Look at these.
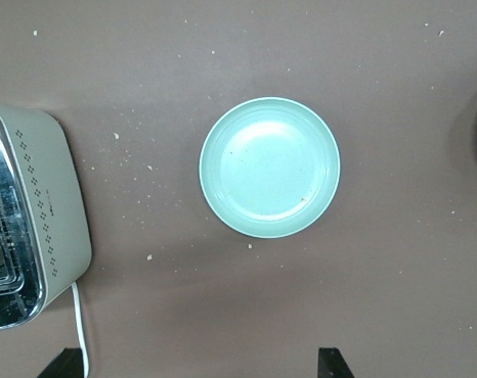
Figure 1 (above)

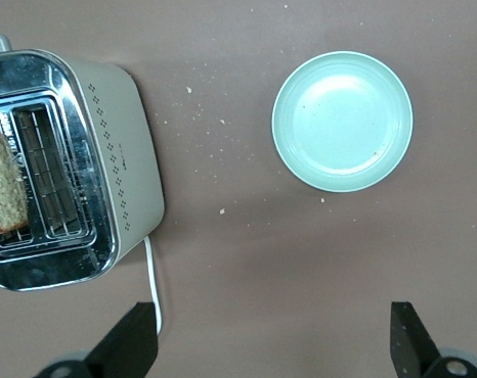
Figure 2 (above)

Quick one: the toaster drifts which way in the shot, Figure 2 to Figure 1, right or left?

left

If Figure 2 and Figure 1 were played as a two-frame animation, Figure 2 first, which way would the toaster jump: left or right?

left

